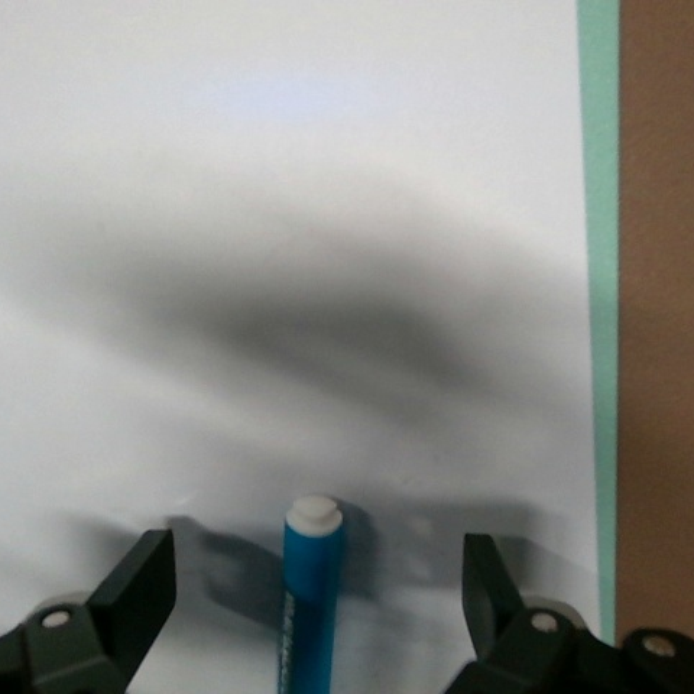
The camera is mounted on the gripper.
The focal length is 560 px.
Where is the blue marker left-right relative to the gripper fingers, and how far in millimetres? My estimate is 2 mm left.
